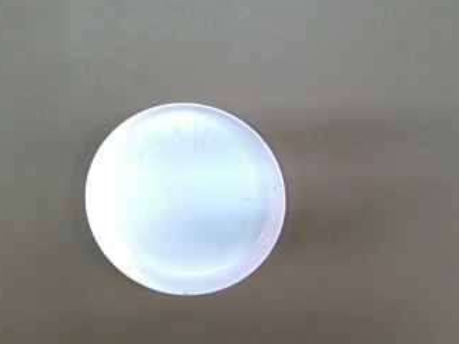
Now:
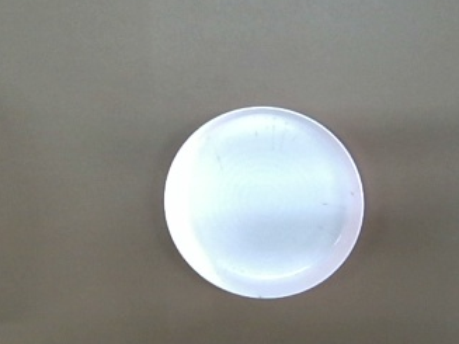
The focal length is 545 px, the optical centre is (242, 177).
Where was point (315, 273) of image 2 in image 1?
[239, 268]
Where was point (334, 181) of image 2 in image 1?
[256, 177]
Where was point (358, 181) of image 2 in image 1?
[280, 177]
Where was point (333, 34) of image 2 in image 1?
[252, 31]
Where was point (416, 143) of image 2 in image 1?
[335, 139]
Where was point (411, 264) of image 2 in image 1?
[333, 257]
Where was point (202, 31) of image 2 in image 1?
[121, 27]
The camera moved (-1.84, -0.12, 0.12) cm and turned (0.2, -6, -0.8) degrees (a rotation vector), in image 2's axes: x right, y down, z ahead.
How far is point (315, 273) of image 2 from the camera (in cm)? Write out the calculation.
Match in image 1: (239, 268)
Lens distortion: small
Without the rotation = (239, 268) rotated by (-0.2, 6, 0.8) degrees = (295, 271)
Disparity in x = 295 − 315 = -20 px
Pixels from centre = 295 − 242 = 53 px
Depth = (focal length × move right − pixels from centre × move ahead) / disparity = (545 × (-1.84) − 53 × 0.12) / (-20) = (-1002.8 − 6.36) / (-20) = -1009.16 / (-20) = 50.5 cm
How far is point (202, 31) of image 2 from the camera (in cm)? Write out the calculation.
Match in image 1: (121, 27)
Lens distortion: small
Without the rotation = (121, 27) rotated by (-0.2, 6, 0.8) degrees = (182, 30)
Disparity in x = 182 − 202 = -20 px
Pixels from centre = 182 − 242 = -60 px
Depth = (focal length × move right − pixels from centre × move ahead) / disparity = (545 × (-1.84) − (-60) × 0.12) / (-20) = (-1002.8 − (-7.2)) / (-20) = -995.6 / (-20) = 49.8 cm
